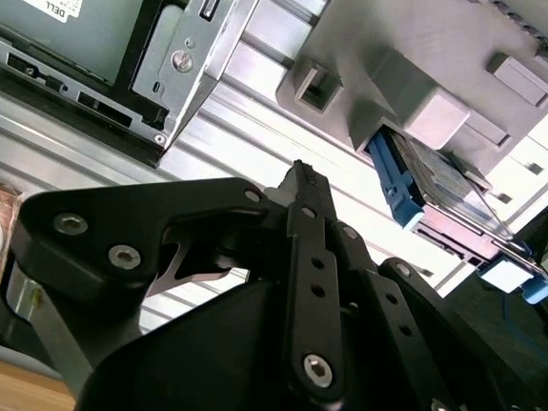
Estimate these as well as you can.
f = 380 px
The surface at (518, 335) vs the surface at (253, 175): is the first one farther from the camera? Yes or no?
yes

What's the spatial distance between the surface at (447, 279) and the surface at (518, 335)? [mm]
approx. 1583 millimetres

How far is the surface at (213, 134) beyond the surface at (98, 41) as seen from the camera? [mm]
approx. 189 millimetres

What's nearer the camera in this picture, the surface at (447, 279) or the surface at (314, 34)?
the surface at (314, 34)

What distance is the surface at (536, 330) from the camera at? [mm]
approx. 1639 millimetres

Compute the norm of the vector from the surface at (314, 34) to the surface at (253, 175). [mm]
approx. 145 millimetres

